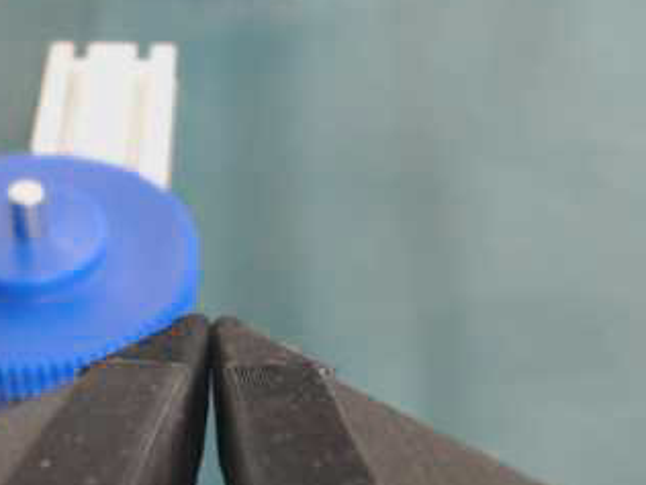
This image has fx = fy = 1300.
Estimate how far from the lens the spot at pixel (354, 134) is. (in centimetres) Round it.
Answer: 50 cm
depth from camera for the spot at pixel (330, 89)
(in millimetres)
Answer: 522 mm
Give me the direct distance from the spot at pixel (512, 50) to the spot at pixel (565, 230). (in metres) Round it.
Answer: 0.13 m
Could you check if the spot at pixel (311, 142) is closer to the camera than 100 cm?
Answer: yes
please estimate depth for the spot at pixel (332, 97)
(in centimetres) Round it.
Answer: 52 cm
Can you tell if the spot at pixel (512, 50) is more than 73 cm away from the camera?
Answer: no
